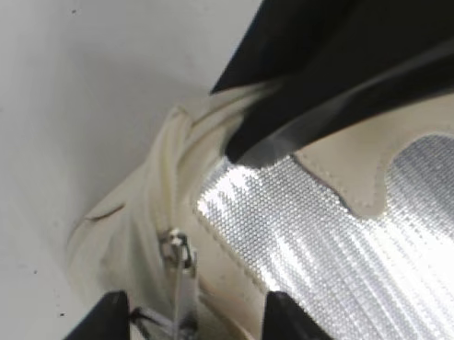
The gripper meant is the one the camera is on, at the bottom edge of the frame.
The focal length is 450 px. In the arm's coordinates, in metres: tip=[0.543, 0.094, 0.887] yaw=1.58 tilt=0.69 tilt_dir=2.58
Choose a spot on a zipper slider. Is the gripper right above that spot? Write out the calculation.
Zipper slider: at (182, 256)
Going straight down, the gripper lands at: (195, 333)
Error right in the picture ≈ -0.007 m
Error up in the picture ≈ 0.020 m
Picture right, in the arm's axes = (cos(yaw), sin(yaw)) = (cos(1.58), sin(1.58)) = (-0.009, 1.000)
Picture up, in the arm's axes = (-sin(yaw), cos(yaw)) = (-1.000, -0.009)
Move = error right × picture right + error up × picture up = -0.007 × (-0.009, 1.000) + 0.020 × (-1.000, -0.009) = (-0.020, -0.007) m
Target = tip + move = (0.543, 0.094) + (-0.020, -0.007) = (0.523, 0.087) m
Length of the move = √((-0.020)² + (-0.007)²) = 0.021 m
Lined up (within 0.02 m)? 0.021 ≥ 0.02, so no
